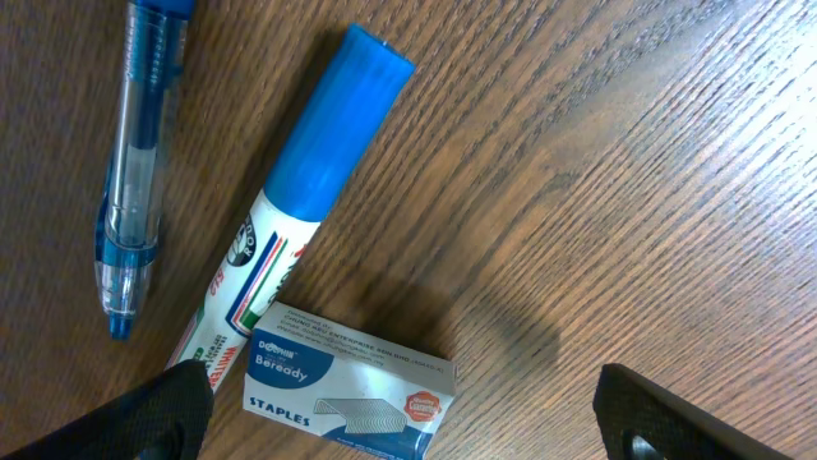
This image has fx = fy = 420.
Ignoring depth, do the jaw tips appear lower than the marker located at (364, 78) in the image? yes
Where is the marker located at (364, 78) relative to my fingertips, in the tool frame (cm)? left: 0.7 cm; up: 6.5 cm; forward: 0.8 cm
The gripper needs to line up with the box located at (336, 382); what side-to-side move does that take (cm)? left: 1.7 cm
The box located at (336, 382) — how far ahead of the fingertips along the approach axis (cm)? 0.5 cm
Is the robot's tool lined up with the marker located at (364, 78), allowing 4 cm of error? no
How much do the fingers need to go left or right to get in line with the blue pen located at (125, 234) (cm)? left: 6.9 cm
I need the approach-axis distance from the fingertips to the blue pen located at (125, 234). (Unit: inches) 0.8 in
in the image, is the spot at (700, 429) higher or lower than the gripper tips lower
